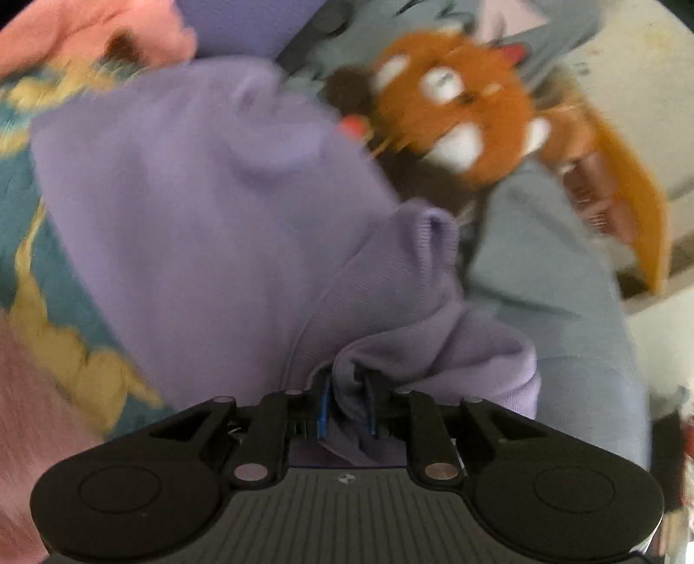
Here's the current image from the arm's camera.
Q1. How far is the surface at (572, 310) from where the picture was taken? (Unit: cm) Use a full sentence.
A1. Measured from the camera, the surface at (572, 310) is 18.5 centimetres away.

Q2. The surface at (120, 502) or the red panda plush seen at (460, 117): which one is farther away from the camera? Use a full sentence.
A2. Between the surface at (120, 502) and the red panda plush seen at (460, 117), the object deeper in the scene is the red panda plush seen at (460, 117).

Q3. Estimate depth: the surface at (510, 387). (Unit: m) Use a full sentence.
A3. The surface at (510, 387) lies at roughly 0.102 metres from the camera.

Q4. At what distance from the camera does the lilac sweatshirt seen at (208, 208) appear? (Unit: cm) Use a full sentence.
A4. Looking through the camera, the lilac sweatshirt seen at (208, 208) is about 14.9 centimetres away.

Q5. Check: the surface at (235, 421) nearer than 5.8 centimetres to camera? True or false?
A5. false

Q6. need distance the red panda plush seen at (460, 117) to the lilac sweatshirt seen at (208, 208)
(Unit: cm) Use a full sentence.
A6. Taking depth into account, the red panda plush seen at (460, 117) and the lilac sweatshirt seen at (208, 208) are 19.6 centimetres apart.

